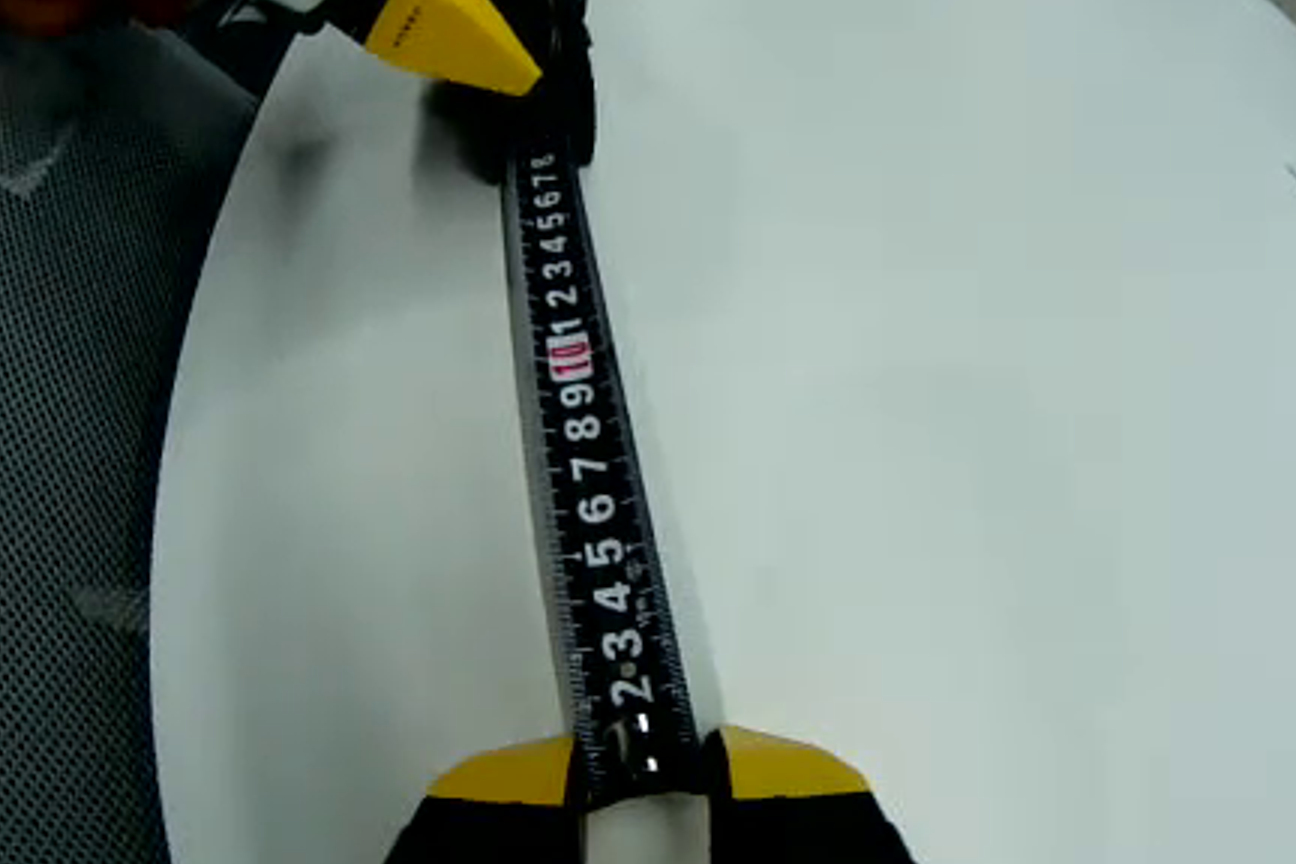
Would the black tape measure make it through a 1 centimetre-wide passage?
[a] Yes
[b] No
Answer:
b
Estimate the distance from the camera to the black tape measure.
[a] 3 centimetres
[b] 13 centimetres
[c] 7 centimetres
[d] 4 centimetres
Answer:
b
